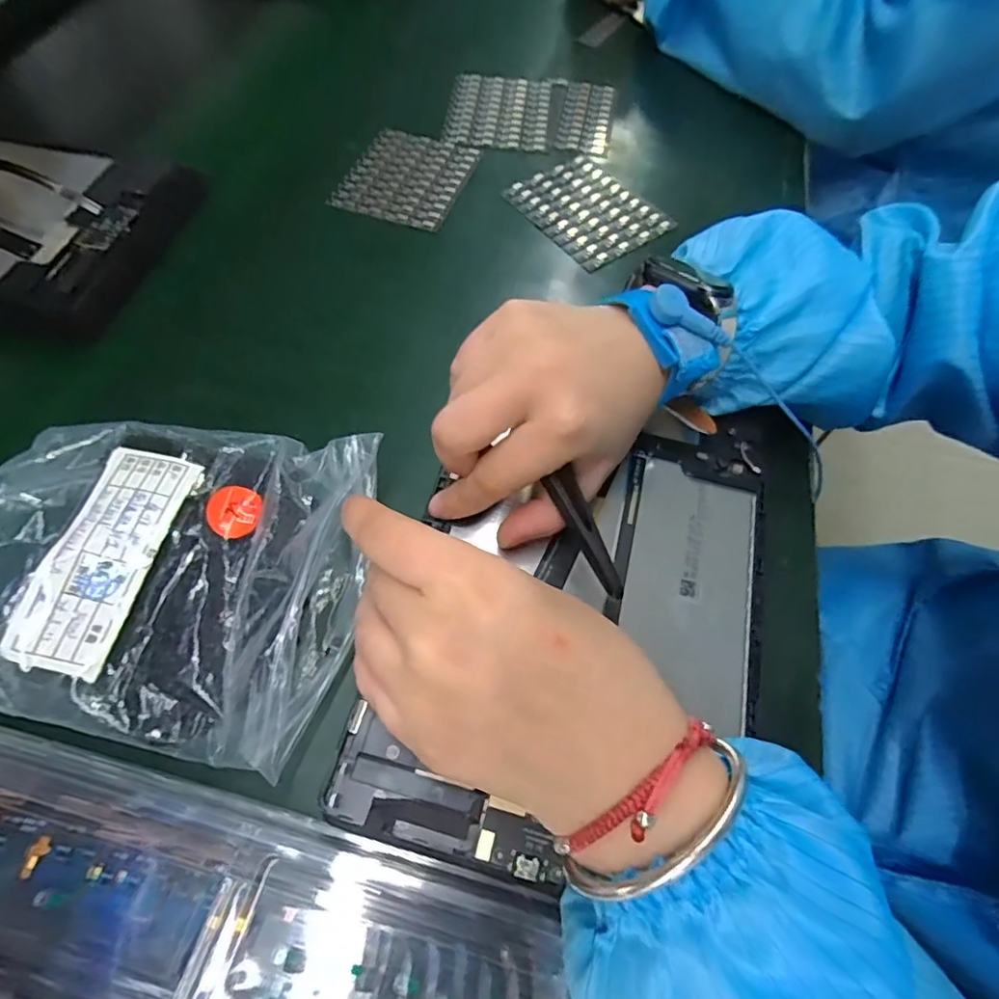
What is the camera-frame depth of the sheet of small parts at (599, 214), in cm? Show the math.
Edge pixels: (503, 192), (674, 226)
True size across the line of sight ≈ 12.3 cm
Apparent size = √((674 − 503)² + (226 − 192)²) = 174 px
Focal length ≈ 560 px
Distance = focal length × true size / apparent size = 560 × 12.3 / 174 = 39.6 cm
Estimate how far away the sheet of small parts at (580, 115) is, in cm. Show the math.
Edge pixels: (591, 84), (578, 153)
True size across the line of sight ≈ 5.7 cm
Apparent size = √((591 − 578)² + (153 − 84)²) = 70 px
Distance = focal length × true size / apparent size = 560 × 5.7 / 70 = 45.6 cm
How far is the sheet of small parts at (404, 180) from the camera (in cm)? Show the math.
Edge pixels: (328, 200), (480, 153)
True size across the line of sight ≈ 11.6 cm
Apparent size = √((480 − 328)² + (200 − 153)²) = 159 px
Distance = focal length × true size / apparent size = 560 × 11.6 / 159 = 40.9 cm
